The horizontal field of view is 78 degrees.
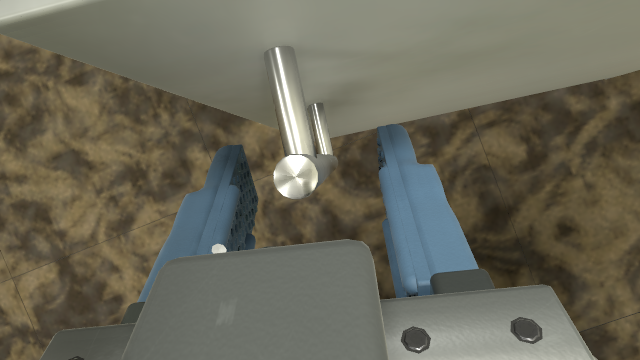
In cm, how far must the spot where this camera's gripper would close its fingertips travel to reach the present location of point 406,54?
5.9

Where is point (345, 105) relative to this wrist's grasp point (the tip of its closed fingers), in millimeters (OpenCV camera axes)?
(21, -48, 127)

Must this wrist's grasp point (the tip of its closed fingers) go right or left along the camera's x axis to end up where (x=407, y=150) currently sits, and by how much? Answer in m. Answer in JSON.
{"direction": "right", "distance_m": 0.031}

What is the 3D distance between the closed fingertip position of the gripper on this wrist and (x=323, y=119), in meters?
0.091

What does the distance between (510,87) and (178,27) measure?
0.424 m

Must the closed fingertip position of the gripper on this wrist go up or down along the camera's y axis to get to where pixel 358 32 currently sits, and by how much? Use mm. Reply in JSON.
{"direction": "up", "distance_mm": 38}

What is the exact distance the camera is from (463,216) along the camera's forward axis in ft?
2.493

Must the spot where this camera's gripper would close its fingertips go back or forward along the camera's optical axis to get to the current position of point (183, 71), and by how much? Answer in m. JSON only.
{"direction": "back", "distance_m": 0.038}

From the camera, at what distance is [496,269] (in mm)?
762

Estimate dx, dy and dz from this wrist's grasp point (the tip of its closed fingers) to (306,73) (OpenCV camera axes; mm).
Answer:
(-3, -37, 0)

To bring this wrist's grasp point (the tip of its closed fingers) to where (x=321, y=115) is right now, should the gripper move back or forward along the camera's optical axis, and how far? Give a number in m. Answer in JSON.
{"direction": "forward", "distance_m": 0.085}

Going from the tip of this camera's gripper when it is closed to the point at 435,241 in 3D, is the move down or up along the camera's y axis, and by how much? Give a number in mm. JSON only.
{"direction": "down", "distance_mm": 21}

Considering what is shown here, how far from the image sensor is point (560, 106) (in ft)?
2.407

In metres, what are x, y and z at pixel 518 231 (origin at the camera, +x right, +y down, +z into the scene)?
(0.379, 0.098, 0.754)

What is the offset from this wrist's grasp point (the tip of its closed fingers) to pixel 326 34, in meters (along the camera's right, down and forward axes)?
(0.004, -0.036, -0.044)

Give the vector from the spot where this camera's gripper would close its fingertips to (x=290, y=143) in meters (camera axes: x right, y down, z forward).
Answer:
(-0.006, -0.005, -0.042)

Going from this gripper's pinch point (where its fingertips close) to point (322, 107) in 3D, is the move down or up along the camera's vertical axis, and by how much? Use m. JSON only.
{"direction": "up", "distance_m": 0.039}

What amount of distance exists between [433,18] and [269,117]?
159 mm

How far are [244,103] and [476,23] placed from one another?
0.109m

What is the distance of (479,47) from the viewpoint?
17.9cm
